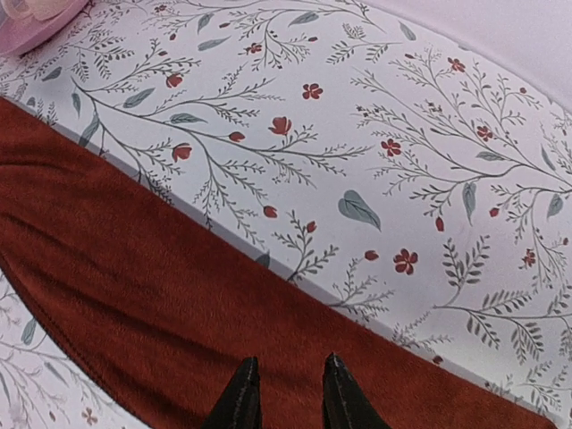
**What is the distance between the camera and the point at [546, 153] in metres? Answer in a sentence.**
It's 0.204 meters away.

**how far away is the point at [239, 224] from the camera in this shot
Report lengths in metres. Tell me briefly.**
Roughly 0.192 meters.

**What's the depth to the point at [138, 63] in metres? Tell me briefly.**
Estimated at 0.240 meters.

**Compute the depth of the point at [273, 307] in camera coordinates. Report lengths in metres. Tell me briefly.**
0.172 meters or so.

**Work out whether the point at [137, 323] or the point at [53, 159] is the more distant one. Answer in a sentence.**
It's the point at [53, 159].

